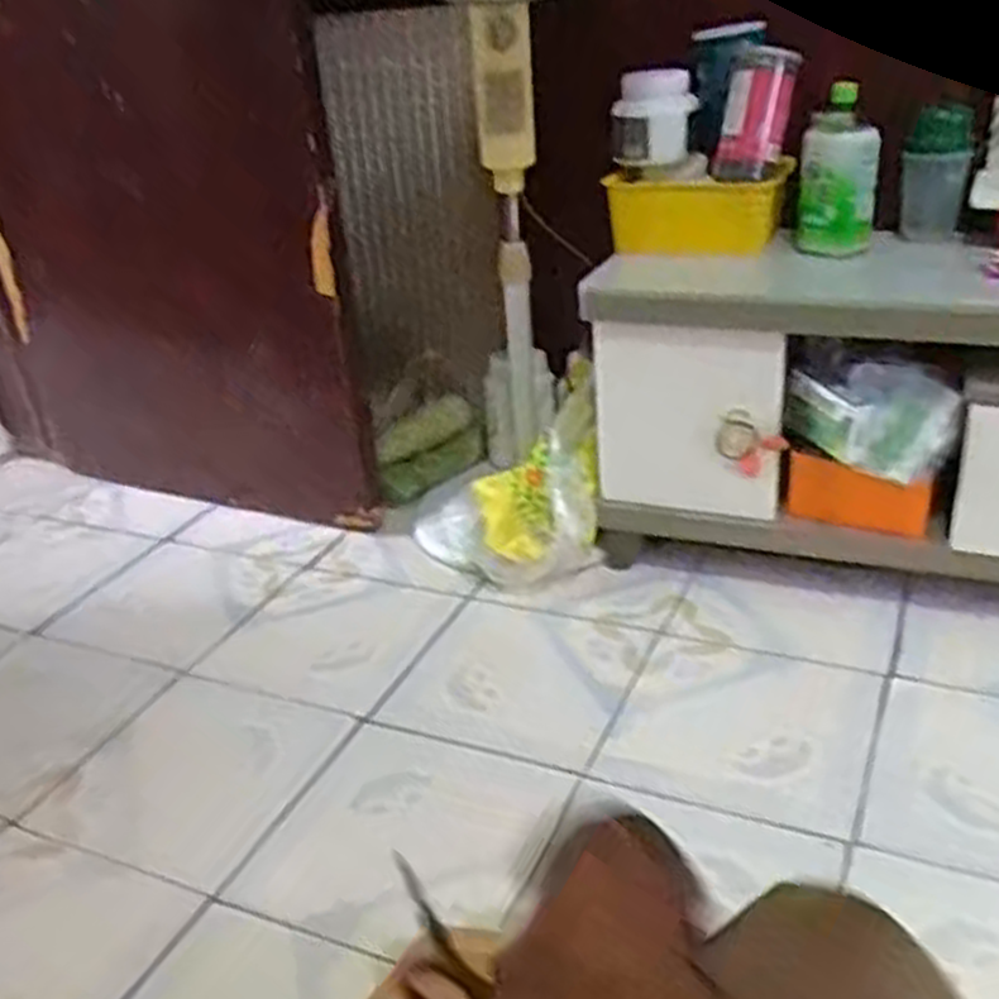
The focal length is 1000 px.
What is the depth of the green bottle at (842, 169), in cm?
128.4
